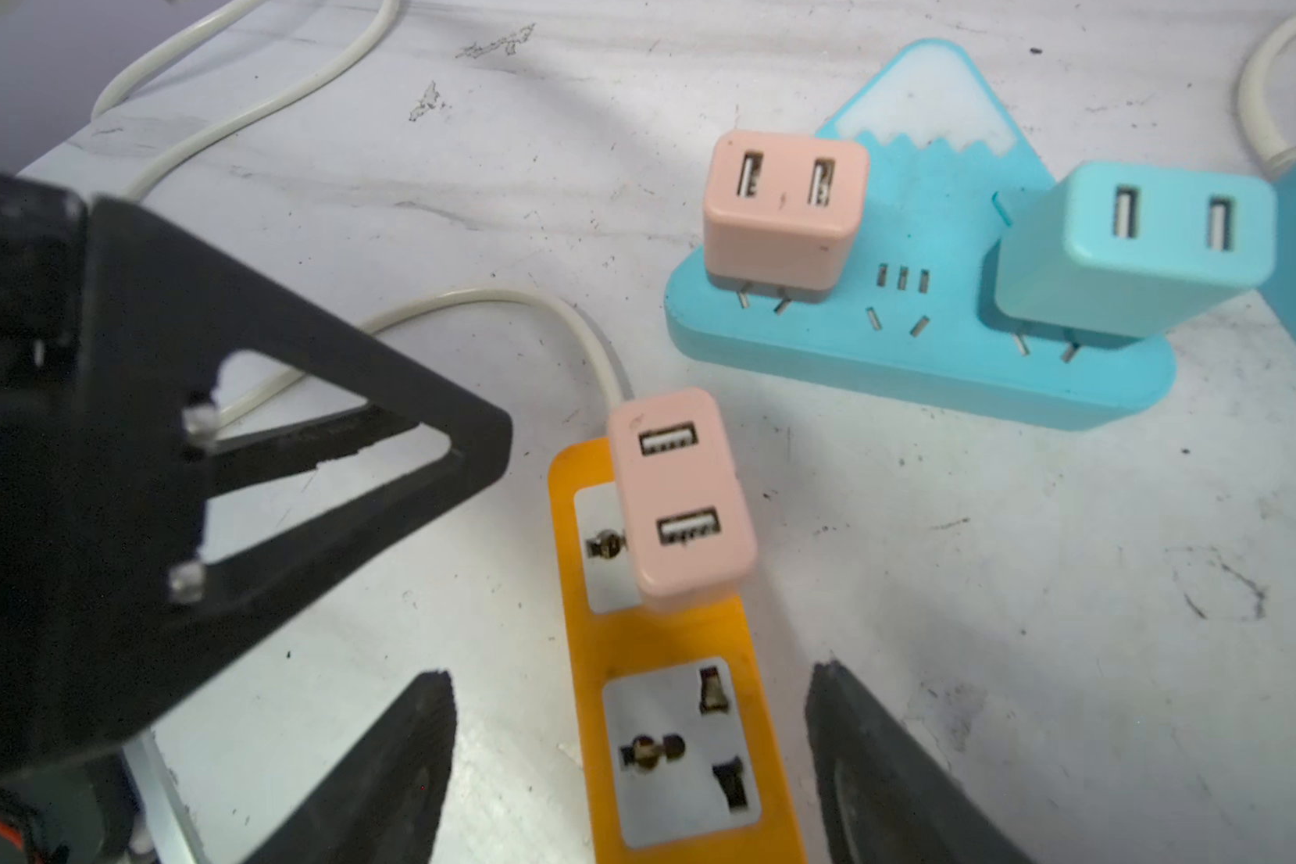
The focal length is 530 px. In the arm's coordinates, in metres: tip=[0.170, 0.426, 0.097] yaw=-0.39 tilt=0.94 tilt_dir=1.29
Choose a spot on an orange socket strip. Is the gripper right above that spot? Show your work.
Orange socket strip: at (630, 640)
Where the gripper would land: (646, 687)
Gap right in the image ≈ -0.004 m
Gap up in the image ≈ 0.010 m
Image right, in the arm's axes = (cos(yaw), sin(yaw)) = (cos(-0.39), sin(-0.39)) = (0.925, -0.380)
Image up, in the arm's axes = (-sin(yaw), cos(yaw)) = (0.380, 0.925)
Move = gap right × image right + gap up × image up = -0.004 × (0.925, -0.380) + 0.010 × (0.380, 0.925) = (0.000, 0.011) m
New position = tip + move = (0.170, 0.426) + (0.000, 0.011) = (0.170, 0.437) m
Length of the move = √(0.000² + 0.011²) = 0.011 m
Lined up (within 0.02 m)? 0.011 < 0.02, so yes
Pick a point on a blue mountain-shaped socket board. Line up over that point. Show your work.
Blue mountain-shaped socket board: at (896, 338)
Where the gripper would land: (646, 687)
Gap right in the image ≈ 0.082 m
Gap up in the image ≈ 0.091 m
Image right, in the arm's axes = (cos(yaw), sin(yaw)) = (cos(-0.39), sin(-0.39)) = (0.925, -0.380)
Image up, in the arm's axes = (-sin(yaw), cos(yaw)) = (0.380, 0.925)
Move = gap right × image right + gap up × image up = 0.082 × (0.925, -0.380) + 0.091 × (0.380, 0.925) = (0.110, 0.053) m
New position = tip + move = (0.170, 0.426) + (0.110, 0.053) = (0.280, 0.479) m
Length of the move = √(0.110² + 0.053²) = 0.122 m
Lined up before the move (within 0.02 m)? 0.122 ≥ 0.02, so no
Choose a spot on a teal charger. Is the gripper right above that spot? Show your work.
Teal charger: at (1141, 244)
Where the gripper would land: (646, 687)
Gap right in the image ≈ 0.117 m
Gap up in the image ≈ 0.083 m
Image right, in the arm's axes = (cos(yaw), sin(yaw)) = (cos(-0.39), sin(-0.39)) = (0.925, -0.380)
Image up, in the arm's axes = (-sin(yaw), cos(yaw)) = (0.380, 0.925)
Move = gap right × image right + gap up × image up = 0.117 × (0.925, -0.380) + 0.083 × (0.380, 0.925) = (0.140, 0.032) m
New position = tip + move = (0.170, 0.426) + (0.140, 0.032) = (0.310, 0.458) m
Length of the move = √(0.140² + 0.032²) = 0.144 m
Lined up (within 0.02 m)? 0.144 ≥ 0.02, so no
